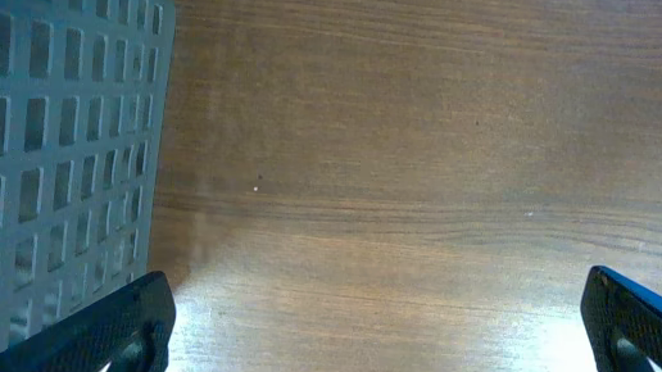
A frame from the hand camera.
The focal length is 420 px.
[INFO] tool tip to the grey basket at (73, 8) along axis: 161 mm.
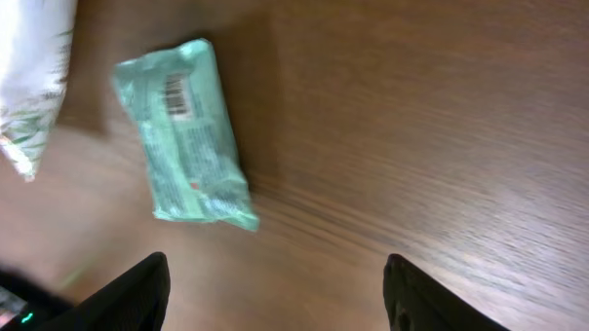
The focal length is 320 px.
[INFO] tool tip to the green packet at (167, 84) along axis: 102 mm.
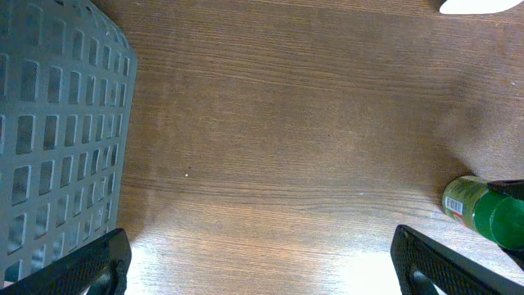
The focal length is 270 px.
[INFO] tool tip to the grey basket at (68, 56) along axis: 153 mm.
